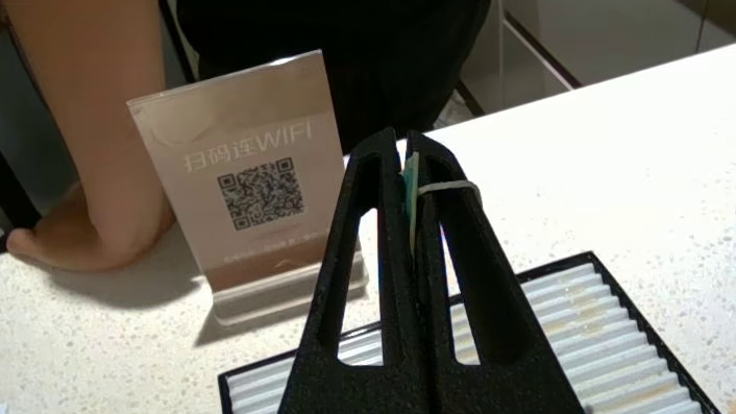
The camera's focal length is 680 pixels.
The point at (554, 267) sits 23.2 centimetres from the camera.
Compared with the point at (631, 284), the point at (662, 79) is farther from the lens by 13.0 centimetres.
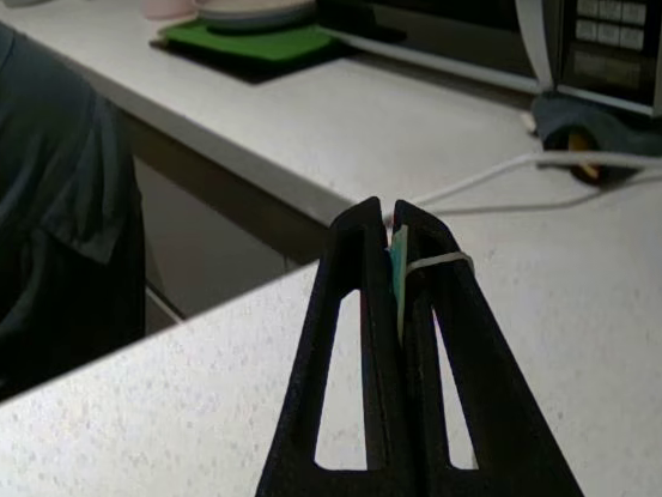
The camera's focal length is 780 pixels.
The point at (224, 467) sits 37.8 centimetres from the camera.
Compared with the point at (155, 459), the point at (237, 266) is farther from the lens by 55.5 centimetres.
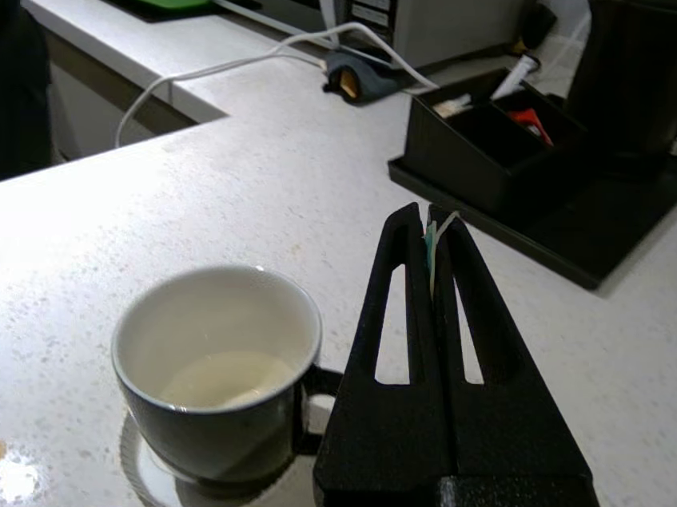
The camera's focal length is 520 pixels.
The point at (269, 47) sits 81.8 centimetres from the camera.
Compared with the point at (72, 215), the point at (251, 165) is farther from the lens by 8.2 centimetres.
